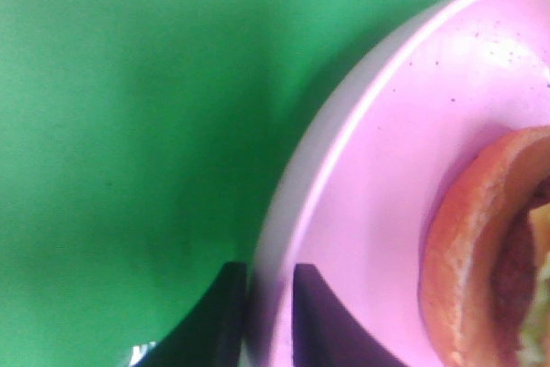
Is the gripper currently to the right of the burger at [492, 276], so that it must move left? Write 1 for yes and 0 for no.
0
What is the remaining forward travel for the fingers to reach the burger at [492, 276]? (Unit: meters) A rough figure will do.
0.02 meters
